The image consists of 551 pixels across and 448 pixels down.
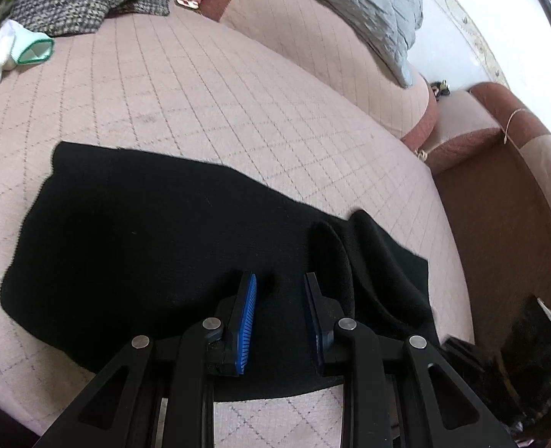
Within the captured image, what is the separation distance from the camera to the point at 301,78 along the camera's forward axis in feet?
1.37

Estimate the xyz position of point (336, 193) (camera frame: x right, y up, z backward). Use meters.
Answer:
(0.074, 0.038, -0.278)

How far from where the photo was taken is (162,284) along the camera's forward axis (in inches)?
4.38

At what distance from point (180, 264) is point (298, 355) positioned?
0.09 metres

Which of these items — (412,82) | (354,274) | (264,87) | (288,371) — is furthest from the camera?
(412,82)

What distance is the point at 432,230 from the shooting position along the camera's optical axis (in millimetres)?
428

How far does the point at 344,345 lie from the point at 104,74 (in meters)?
0.30

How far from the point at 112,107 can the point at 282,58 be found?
0.42m

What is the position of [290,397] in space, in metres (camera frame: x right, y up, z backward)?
(0.010, -0.122, -0.133)

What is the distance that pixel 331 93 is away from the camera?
0.48 m

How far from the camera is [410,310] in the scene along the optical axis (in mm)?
153

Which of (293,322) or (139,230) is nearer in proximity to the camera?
(139,230)

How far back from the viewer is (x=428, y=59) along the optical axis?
610 mm

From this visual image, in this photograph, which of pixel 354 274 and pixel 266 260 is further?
pixel 354 274

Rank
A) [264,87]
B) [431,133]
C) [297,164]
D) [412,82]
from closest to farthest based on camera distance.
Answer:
[297,164]
[264,87]
[412,82]
[431,133]

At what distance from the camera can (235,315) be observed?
0.08 metres

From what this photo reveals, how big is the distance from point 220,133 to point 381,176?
293mm

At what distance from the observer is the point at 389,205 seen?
1.145ft

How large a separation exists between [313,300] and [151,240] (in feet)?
0.29

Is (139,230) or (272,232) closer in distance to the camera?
(139,230)

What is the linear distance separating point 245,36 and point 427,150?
0.68m

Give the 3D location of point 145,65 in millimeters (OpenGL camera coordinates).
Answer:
(-156, 188, -202)

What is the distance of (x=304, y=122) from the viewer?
31.9cm
